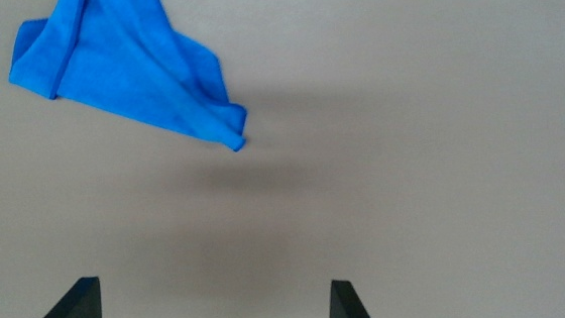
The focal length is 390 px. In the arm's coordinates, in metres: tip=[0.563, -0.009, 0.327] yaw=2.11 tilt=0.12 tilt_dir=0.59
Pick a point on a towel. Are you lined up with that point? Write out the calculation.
Towel: pixel (126, 59)
Spot straight below the gripper: (231, 134)
Gap right in the image ≈ -0.119 m
Gap up in the image ≈ 0.089 m
Image right, in the arm's axes = (cos(yaw), sin(yaw)) = (cos(2.11), sin(2.11)) = (-0.513, 0.858)
Image up, in the arm's axes = (-sin(yaw), cos(yaw)) = (-0.858, -0.513)
Move = gap right × image right + gap up × image up = -0.119 × (-0.513, 0.858) + 0.089 × (-0.858, -0.513) = (-0.015, -0.148) m
New position = tip + move = (0.563, -0.009) + (-0.015, -0.148) = (0.548, -0.157) m
Length of the move = √((-0.015)² + (-0.148)²) = 0.149 m
Lined up (within 0.02 m)? 0.149 ≥ 0.02, so no
